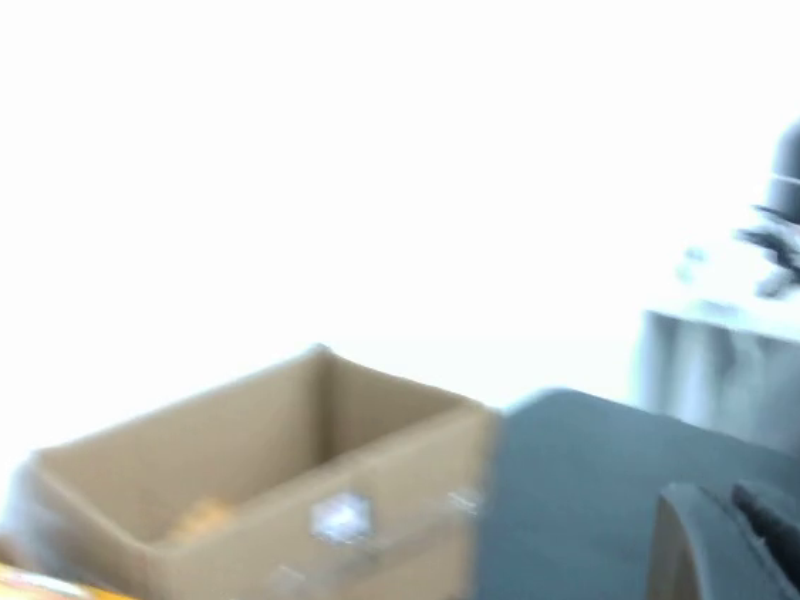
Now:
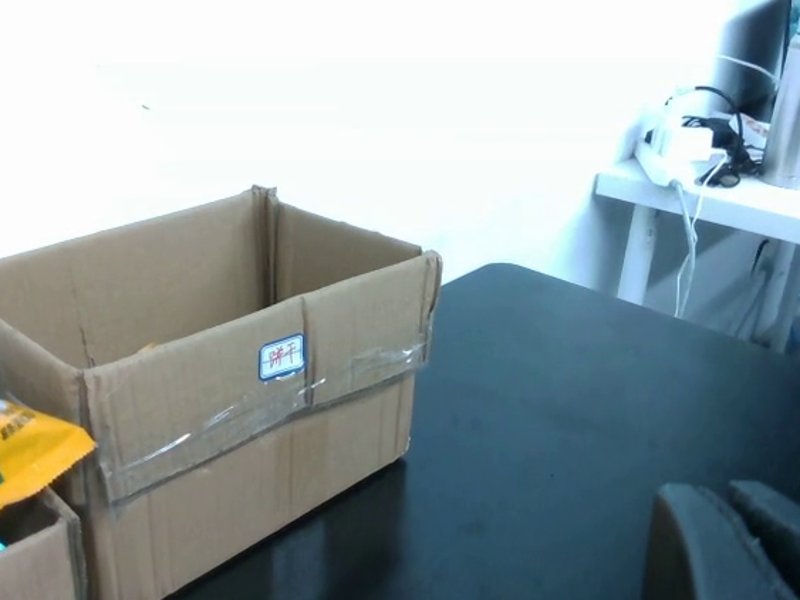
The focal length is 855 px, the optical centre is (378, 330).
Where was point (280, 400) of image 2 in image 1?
[342, 562]
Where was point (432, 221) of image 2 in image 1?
[485, 354]
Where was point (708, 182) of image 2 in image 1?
[762, 296]
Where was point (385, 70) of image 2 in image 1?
[431, 222]
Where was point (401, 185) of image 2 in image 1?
[453, 324]
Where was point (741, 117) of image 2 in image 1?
[794, 229]
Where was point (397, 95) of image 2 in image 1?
[443, 243]
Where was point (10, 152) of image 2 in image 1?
[90, 336]
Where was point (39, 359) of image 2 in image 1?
[116, 540]
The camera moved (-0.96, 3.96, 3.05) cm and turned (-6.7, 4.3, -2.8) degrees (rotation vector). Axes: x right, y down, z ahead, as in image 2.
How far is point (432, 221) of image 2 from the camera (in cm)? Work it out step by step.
Same point in image 1: (485, 354)
Lens distortion: small
Without the rotation = (485, 354) rotated by (6.7, -4.3, 2.8) degrees = (422, 258)
Disparity in y = 258 − 221 = 37 px
Pixels from centre = 258 − 330 = -72 px
Depth = (focal length × move down − pixels from centre × move ahead) / disparity = (855 × 3.96 − (-72) × 3.05) / 37 = (3385.8 − (-219.6)) / 37 = 3605.4 / 37 = 97.4 cm
